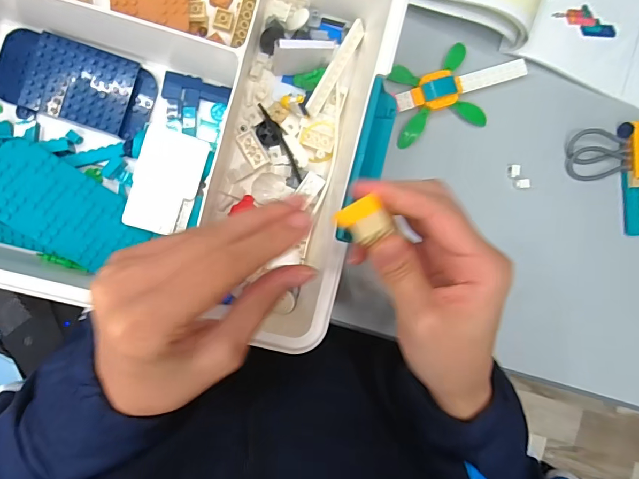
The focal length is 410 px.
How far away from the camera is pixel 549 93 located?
40.8cm

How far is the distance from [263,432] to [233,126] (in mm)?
244

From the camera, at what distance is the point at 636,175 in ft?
1.361

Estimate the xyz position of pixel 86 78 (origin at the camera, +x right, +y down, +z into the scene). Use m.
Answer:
(-0.188, -0.130, 0.313)

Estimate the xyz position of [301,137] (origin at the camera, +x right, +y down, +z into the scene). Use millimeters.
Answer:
(-17, -88, 350)

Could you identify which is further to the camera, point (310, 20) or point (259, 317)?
point (310, 20)

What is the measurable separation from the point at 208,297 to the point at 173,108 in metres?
0.234

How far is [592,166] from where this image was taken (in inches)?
16.59

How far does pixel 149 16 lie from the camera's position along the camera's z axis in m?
0.323

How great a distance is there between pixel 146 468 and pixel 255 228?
0.139 metres

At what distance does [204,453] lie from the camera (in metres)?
0.222

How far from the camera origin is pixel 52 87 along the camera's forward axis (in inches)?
12.20

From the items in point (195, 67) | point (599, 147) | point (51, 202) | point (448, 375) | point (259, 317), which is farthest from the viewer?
point (599, 147)

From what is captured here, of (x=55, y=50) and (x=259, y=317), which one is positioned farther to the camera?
(x=55, y=50)

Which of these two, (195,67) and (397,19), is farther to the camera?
(195,67)

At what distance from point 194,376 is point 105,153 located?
22.8 cm

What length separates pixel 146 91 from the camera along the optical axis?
33.0 centimetres

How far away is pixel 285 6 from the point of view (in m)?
0.352

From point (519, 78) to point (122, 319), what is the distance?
414mm

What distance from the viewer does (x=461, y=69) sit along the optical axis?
1.286ft

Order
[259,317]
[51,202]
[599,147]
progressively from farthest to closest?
[599,147] → [51,202] → [259,317]

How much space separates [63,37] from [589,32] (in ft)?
1.579

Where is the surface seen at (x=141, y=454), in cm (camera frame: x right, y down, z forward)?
(-9.5, 11.4, 20.8)
